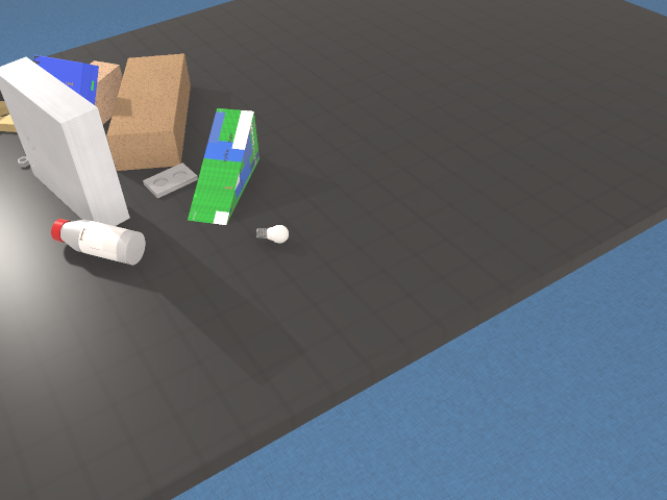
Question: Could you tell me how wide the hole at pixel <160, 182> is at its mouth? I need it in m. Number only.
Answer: 0.02

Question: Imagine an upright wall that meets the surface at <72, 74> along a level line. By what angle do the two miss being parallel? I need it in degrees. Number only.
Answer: 34

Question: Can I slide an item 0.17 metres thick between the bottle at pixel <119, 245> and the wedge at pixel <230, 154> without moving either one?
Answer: No.

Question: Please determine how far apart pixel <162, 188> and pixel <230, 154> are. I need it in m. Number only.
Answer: 0.11

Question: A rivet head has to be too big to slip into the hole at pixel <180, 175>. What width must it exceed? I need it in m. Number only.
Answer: 0.02

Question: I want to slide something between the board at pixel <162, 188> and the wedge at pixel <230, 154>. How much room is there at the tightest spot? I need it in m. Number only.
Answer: 0.02

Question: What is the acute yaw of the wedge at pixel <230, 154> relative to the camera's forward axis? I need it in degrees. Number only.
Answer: 13

